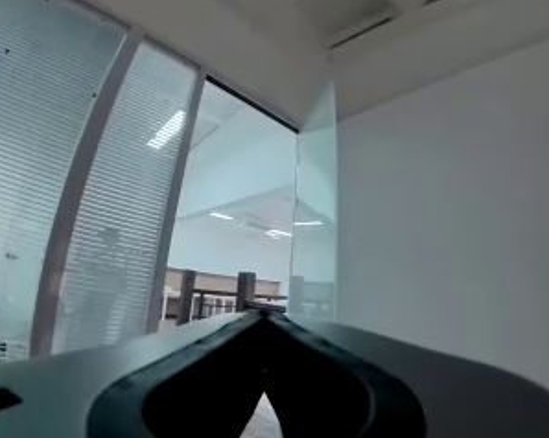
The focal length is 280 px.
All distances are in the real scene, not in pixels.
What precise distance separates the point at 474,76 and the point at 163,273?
2.190 m

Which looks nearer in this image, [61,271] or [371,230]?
[61,271]

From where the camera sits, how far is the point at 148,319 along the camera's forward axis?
1.168 meters

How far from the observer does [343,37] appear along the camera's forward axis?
2.494 meters

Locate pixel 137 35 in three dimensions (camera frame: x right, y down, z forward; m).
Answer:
(-0.757, -0.975, 1.199)

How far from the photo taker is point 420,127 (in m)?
1.688

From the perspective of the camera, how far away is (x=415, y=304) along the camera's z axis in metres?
1.532

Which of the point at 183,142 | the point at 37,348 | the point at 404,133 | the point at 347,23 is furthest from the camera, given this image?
the point at 347,23

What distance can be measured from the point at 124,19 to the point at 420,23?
7.688ft

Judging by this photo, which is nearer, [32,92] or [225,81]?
[32,92]

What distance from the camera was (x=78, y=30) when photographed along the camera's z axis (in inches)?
38.41

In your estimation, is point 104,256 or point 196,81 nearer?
point 104,256

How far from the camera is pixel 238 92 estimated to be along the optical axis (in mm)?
1680

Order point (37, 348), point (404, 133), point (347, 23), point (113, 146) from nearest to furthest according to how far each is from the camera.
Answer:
1. point (37, 348)
2. point (113, 146)
3. point (404, 133)
4. point (347, 23)

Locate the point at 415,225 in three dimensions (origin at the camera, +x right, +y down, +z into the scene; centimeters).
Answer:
(87.0, 5.8, 161.9)

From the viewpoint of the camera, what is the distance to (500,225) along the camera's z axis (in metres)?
1.259

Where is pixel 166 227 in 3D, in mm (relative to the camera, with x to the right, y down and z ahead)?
(-515, 48, 1281)

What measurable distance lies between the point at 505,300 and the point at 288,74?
7.063 feet

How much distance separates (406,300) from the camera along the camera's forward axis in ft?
5.169

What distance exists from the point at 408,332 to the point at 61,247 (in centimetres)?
179.8

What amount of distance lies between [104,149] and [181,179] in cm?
40.5

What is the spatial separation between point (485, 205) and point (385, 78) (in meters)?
1.370

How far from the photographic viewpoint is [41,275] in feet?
2.858
